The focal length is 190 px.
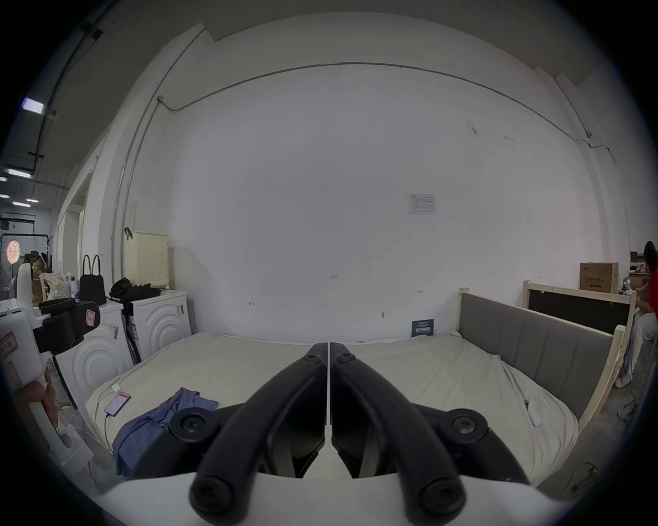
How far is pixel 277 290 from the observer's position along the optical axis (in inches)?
54.79

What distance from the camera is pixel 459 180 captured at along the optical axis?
125.6cm

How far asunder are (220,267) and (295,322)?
77.0 cm

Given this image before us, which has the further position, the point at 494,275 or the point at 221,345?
the point at 494,275

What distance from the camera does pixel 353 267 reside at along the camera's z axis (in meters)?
1.34

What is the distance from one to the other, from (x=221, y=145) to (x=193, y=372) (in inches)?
74.15

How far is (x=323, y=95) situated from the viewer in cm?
136.1

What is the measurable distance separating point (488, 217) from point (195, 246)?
2548mm

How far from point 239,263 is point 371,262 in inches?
39.67

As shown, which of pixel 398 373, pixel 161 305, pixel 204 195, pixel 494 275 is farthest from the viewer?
pixel 204 195

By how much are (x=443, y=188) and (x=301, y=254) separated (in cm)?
121.6

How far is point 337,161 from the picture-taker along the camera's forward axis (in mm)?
1351

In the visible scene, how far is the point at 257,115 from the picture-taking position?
1428mm

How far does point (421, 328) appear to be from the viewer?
50.64 inches

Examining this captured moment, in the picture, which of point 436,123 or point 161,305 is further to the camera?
point 436,123

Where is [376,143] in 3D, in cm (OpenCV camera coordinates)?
(37.0, -94.1, 132.1)

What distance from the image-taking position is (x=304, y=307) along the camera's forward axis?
1.37 meters

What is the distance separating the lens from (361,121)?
1.33 meters

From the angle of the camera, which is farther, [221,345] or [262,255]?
[262,255]

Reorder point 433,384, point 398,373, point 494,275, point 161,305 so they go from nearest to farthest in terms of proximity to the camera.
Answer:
1. point 433,384
2. point 398,373
3. point 161,305
4. point 494,275

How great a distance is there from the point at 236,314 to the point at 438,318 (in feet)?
5.18

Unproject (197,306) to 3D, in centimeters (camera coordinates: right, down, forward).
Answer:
(-118.3, 38.8, 146.9)

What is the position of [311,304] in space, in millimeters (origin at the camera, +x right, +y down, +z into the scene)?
(-127, 296, 1365)
